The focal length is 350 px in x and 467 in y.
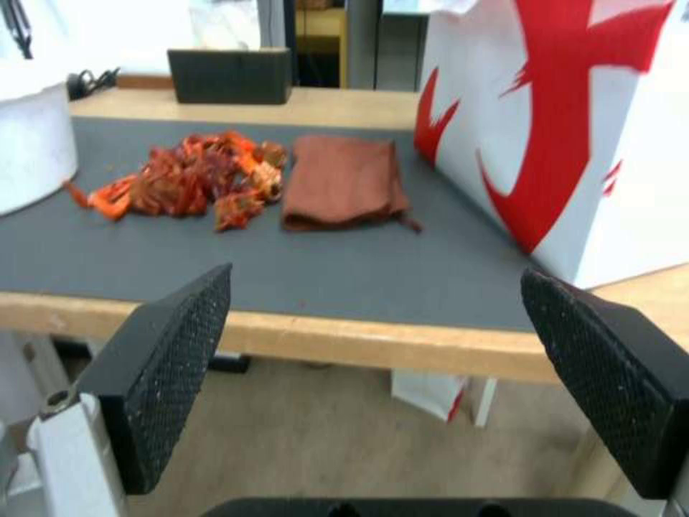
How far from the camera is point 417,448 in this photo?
108.0 cm

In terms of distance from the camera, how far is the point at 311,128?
0.605 m

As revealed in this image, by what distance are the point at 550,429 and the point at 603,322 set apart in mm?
1257

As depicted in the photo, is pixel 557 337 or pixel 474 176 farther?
pixel 474 176

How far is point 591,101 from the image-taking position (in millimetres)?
248

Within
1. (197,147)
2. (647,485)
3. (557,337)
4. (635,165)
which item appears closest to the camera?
(647,485)

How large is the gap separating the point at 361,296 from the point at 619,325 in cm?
20.0

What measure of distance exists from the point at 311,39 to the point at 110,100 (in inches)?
70.71

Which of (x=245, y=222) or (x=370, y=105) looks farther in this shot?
(x=370, y=105)

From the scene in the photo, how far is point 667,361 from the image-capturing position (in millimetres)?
75

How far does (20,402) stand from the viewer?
3.751 ft

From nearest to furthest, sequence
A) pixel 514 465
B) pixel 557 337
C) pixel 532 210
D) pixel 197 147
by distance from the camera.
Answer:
pixel 557 337, pixel 532 210, pixel 197 147, pixel 514 465

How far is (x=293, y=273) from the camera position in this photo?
30.1 centimetres

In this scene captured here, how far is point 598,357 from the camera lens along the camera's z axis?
0.086m

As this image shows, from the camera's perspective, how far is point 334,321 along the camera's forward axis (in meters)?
0.257

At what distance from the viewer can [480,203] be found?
1.269ft

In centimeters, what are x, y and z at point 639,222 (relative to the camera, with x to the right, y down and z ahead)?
(22.3, -2.3, 26.2)

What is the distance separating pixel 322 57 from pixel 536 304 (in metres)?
2.488

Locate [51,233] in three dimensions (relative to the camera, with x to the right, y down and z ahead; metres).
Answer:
(-0.290, -0.022, 0.350)

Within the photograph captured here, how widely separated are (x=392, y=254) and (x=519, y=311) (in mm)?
111

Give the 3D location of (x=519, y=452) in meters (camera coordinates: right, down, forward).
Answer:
(0.542, 0.436, 1.070)

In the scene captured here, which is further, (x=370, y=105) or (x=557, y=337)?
(x=370, y=105)

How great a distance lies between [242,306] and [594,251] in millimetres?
272
